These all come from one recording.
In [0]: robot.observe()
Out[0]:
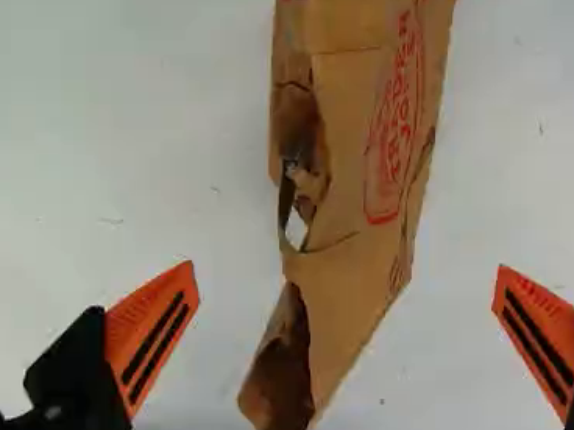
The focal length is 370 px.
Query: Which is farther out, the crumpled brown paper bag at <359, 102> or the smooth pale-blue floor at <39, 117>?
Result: The smooth pale-blue floor
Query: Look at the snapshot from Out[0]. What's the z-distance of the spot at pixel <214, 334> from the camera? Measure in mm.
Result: 600 mm
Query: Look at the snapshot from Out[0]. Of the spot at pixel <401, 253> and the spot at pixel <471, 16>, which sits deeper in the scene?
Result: The spot at pixel <471, 16>
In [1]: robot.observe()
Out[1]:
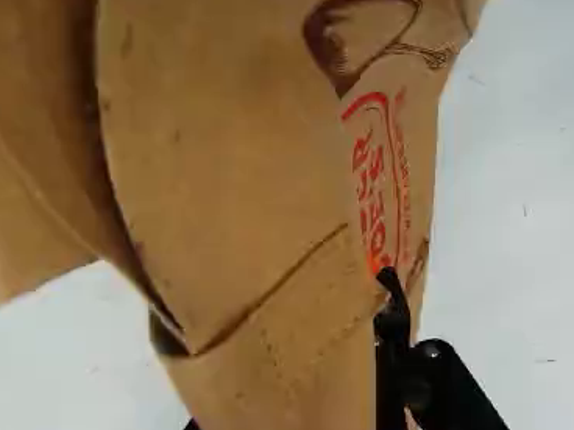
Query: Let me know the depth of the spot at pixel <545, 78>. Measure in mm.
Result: 415 mm
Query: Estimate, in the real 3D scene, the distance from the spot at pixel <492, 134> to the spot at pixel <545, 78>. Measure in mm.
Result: 95 mm
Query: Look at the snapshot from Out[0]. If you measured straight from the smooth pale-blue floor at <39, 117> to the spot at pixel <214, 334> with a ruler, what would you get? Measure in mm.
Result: 366 mm
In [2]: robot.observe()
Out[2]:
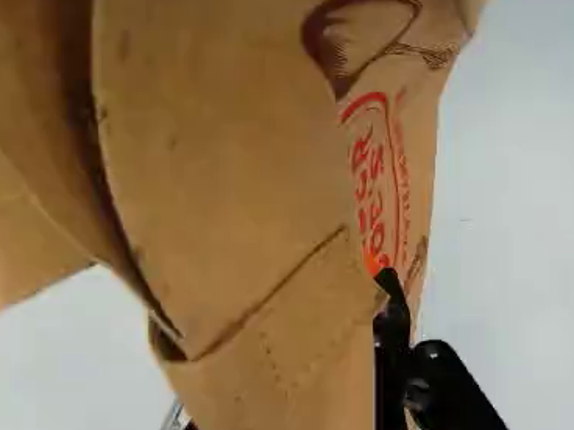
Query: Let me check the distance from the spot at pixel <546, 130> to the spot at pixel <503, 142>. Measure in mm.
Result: 119 mm
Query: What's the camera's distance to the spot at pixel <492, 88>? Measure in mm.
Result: 838 mm
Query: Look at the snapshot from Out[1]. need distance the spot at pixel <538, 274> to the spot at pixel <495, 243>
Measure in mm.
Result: 88 mm
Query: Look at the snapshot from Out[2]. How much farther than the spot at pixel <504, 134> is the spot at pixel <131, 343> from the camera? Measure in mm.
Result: 250 mm
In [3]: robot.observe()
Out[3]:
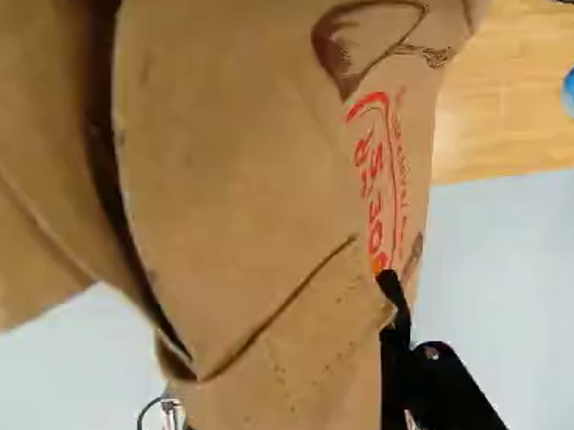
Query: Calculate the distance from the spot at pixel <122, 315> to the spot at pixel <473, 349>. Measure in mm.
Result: 1280 mm
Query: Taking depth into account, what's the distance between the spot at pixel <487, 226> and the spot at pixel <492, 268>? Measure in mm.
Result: 169 mm
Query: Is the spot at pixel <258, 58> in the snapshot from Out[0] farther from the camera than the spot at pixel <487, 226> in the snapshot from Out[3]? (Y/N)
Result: N
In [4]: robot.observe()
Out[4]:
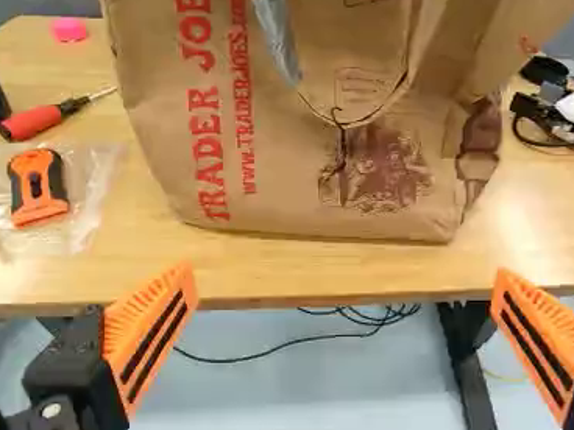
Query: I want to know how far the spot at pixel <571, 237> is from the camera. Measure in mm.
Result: 360 mm
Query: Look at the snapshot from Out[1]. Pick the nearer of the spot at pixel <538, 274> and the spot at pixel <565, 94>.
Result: The spot at pixel <565, 94>
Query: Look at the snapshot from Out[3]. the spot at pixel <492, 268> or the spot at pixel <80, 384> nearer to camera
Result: The spot at pixel <492, 268>
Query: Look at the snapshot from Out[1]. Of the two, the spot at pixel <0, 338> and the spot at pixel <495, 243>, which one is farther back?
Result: The spot at pixel <0, 338>
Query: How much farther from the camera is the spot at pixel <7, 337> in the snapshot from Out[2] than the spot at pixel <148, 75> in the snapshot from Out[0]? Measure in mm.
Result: 685 mm
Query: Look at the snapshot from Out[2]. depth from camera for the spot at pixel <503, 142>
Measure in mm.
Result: 872 mm
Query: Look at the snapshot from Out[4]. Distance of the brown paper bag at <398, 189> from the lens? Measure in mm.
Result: 345 mm
